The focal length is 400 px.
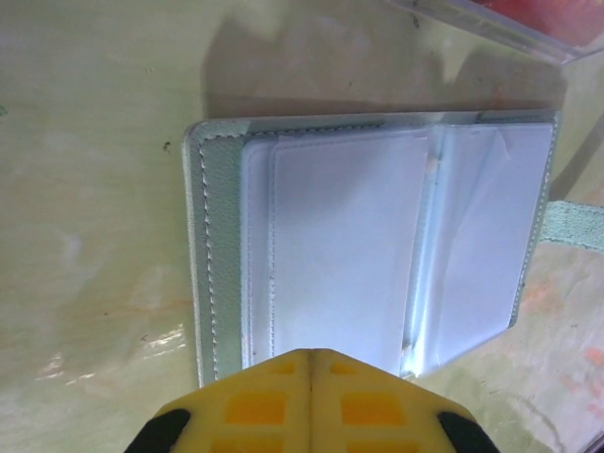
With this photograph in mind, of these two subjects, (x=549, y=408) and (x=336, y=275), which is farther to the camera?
(x=549, y=408)

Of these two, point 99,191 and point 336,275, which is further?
point 336,275

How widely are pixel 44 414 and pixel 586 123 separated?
0.773 feet

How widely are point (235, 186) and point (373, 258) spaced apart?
5.0cm

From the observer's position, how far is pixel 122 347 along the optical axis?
0.309 ft

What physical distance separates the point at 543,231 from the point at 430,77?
0.115 meters

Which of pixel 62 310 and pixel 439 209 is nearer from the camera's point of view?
pixel 62 310

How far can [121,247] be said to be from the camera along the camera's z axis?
8.7cm

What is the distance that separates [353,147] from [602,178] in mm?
192

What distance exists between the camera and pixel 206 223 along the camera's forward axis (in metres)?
0.091

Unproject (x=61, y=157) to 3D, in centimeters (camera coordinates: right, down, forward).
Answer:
(-4.6, -1.3, 7.6)

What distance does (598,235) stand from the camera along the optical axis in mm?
178

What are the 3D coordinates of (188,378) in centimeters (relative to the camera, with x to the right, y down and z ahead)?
(-3.1, 4.1, 10.7)

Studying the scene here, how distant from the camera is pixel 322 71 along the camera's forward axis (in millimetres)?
100

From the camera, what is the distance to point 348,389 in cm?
7.2

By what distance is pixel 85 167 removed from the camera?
78 mm

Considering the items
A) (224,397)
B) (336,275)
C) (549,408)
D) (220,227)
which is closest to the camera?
(224,397)

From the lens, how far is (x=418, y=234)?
12.7 centimetres

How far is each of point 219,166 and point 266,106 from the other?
0.020 meters

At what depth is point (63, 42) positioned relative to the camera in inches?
2.77

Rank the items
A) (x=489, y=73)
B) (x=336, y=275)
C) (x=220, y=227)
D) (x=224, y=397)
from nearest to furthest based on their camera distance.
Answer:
(x=224, y=397) → (x=220, y=227) → (x=336, y=275) → (x=489, y=73)

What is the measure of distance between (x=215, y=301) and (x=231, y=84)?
0.051 meters

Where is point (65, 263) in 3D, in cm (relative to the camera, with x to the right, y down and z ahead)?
(-4.9, 0.8, 8.2)
